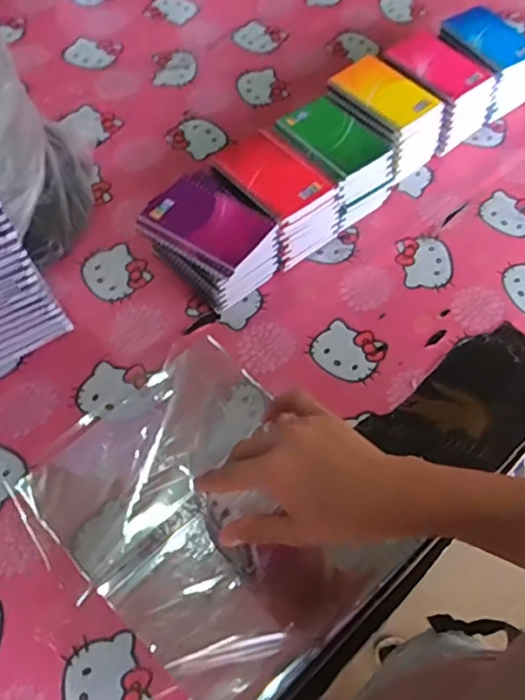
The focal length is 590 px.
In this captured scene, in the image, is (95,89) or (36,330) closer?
(36,330)

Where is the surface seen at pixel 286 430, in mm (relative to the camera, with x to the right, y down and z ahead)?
(16, 52, 372)

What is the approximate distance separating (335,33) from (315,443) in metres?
0.93

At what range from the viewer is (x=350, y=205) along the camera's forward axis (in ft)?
2.49

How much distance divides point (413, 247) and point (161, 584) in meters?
0.51

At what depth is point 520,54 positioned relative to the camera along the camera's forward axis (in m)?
0.83

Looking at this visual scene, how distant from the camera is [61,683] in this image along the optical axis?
1.698ft

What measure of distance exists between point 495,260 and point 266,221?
12.35 inches

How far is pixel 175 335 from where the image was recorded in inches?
27.50

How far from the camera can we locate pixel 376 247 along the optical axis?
0.77 meters

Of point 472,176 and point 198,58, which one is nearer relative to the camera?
point 472,176

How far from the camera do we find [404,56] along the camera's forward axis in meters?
0.85

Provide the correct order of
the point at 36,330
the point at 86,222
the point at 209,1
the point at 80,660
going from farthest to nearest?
the point at 209,1
the point at 86,222
the point at 36,330
the point at 80,660

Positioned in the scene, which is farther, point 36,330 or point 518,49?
point 518,49

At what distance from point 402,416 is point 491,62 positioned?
0.55 m

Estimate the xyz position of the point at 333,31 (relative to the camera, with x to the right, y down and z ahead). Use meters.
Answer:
(0.128, -0.548, 1.067)

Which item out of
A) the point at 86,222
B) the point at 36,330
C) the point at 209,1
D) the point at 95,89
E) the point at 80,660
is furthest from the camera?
the point at 209,1

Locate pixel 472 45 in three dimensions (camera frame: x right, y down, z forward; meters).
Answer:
(0.302, -0.431, 0.852)

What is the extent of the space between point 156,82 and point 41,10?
0.30m

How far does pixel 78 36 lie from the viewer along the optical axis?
3.457ft

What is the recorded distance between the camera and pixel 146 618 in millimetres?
541

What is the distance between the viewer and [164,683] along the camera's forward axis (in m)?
0.51

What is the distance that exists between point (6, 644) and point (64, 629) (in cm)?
5.1
